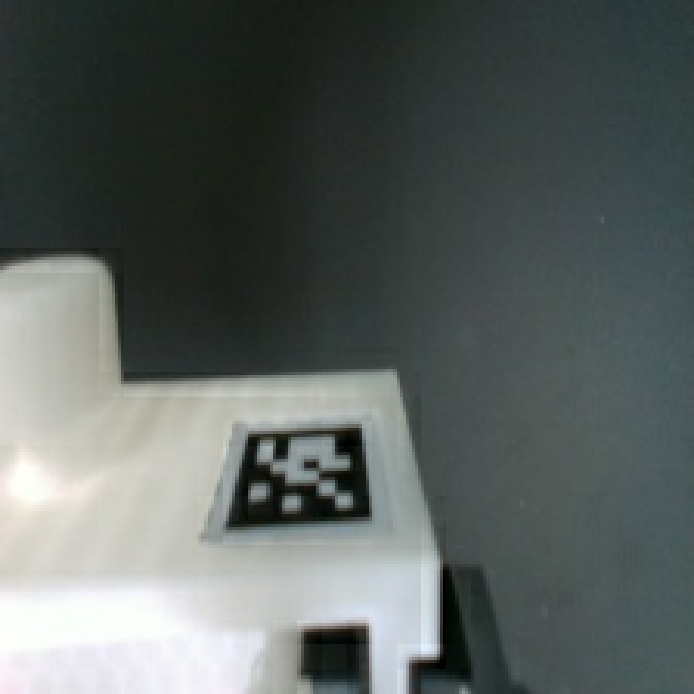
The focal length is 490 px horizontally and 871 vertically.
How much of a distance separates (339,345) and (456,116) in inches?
2.09

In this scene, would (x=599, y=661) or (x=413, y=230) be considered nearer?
(x=413, y=230)

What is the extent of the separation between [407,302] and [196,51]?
0.075 metres

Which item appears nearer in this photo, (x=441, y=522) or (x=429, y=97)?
(x=429, y=97)

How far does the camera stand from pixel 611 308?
15.6 cm

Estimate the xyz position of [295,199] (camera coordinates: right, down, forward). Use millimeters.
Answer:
(-17, -24, 148)

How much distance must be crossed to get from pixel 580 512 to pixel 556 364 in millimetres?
34

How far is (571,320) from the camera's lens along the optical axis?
0.512 ft

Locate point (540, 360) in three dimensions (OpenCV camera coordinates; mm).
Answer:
(61, 4, 159)

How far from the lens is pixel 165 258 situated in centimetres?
15.0

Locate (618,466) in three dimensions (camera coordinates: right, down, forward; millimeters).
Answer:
(90, 24, 167)

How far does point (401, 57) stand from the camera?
5.51 inches

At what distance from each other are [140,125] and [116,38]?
0.56 inches

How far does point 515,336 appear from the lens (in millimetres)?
157

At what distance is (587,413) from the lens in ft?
0.534

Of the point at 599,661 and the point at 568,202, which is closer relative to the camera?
the point at 568,202

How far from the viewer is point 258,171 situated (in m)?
0.146

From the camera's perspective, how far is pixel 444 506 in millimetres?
169

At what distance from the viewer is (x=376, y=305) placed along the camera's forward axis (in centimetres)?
15.4

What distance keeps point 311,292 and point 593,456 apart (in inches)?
3.93
